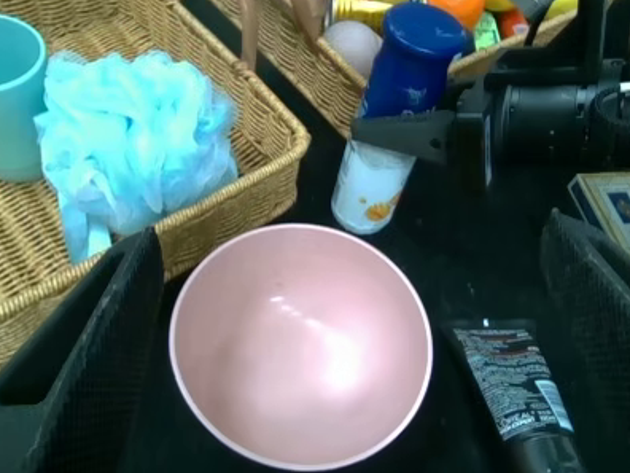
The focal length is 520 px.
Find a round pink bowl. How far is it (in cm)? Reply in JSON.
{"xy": [304, 341], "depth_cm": 35.2}
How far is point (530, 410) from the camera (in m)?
0.321
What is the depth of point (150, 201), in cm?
31.6
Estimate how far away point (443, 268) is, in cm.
41.2
